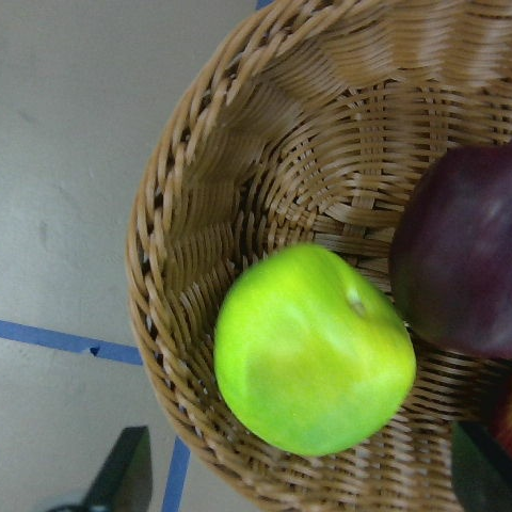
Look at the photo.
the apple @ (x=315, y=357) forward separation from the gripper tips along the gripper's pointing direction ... 30 mm
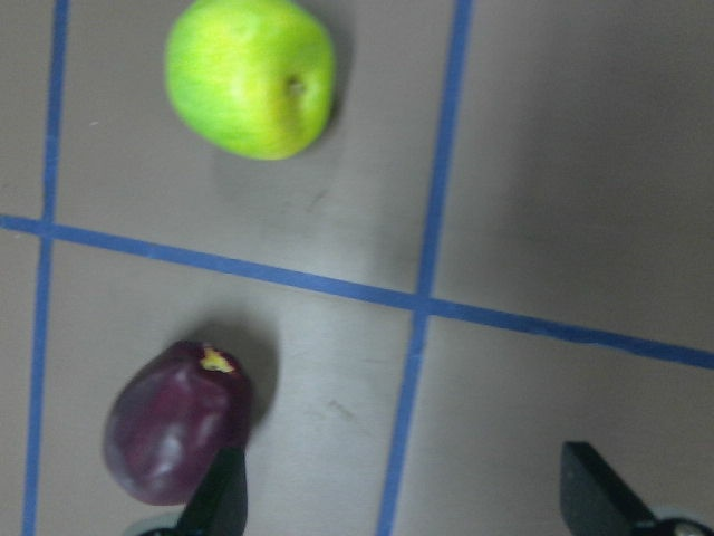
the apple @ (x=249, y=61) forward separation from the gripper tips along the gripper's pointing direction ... 89 mm
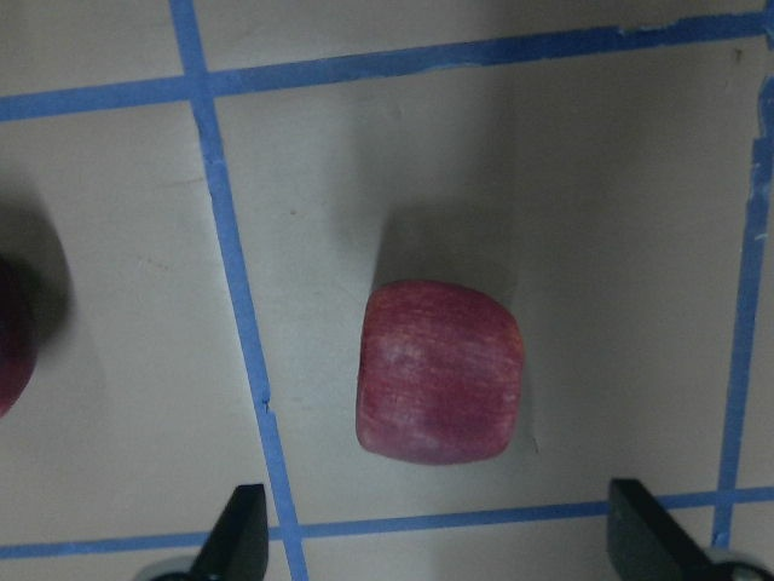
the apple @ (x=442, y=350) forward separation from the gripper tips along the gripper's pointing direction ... 55 mm
